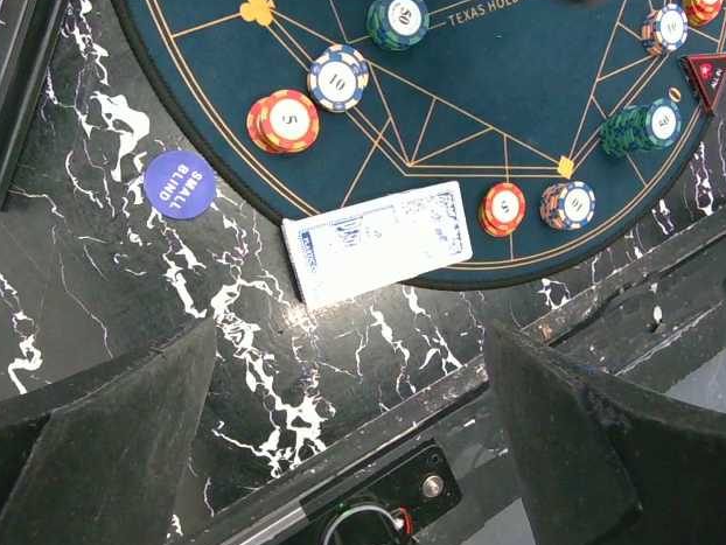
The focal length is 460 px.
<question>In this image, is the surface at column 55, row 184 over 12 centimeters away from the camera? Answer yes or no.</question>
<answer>yes</answer>
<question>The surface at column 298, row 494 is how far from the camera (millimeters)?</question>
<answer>around 376 millimeters</answer>
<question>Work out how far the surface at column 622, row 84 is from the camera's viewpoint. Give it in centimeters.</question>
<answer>around 43.1 centimeters</answer>
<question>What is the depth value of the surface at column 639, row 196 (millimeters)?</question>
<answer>around 452 millimeters</answer>
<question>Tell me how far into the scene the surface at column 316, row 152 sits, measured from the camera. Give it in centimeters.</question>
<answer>around 34.5 centimeters</answer>
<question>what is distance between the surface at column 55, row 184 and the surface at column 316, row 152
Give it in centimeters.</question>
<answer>around 17.9 centimeters</answer>
